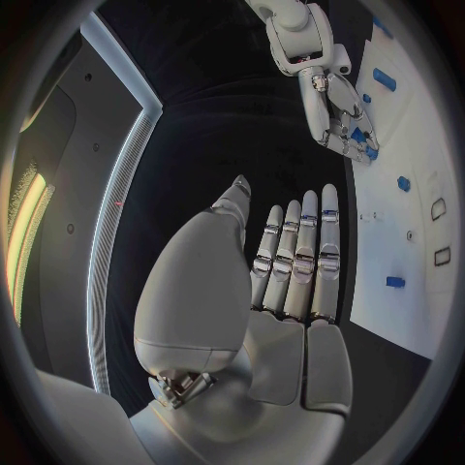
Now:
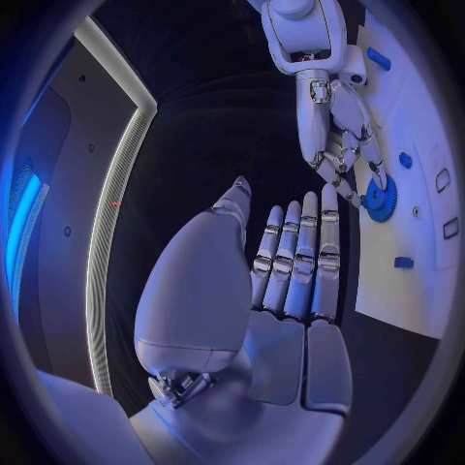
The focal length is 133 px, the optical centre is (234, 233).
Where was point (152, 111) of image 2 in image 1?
[157, 113]
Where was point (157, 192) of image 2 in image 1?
[161, 194]
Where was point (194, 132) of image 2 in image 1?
[198, 136]
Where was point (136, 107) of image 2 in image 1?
[141, 108]
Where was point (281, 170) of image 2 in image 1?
[284, 178]
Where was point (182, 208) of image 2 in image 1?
[186, 211]
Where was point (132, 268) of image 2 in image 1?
[134, 268]
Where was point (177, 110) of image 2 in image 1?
[182, 113]
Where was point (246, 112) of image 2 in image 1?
[250, 118]
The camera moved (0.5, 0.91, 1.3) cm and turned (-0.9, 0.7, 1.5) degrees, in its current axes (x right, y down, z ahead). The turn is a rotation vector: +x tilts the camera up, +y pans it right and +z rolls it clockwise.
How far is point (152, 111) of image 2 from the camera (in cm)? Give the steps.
Match in image 1: (157, 113)
Lens distortion: too large to triangulate
Depth ~ 107.9 cm
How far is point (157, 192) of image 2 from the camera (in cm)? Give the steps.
Match in image 1: (161, 194)
Lens distortion: too large to triangulate
Depth ~ 82.7 cm
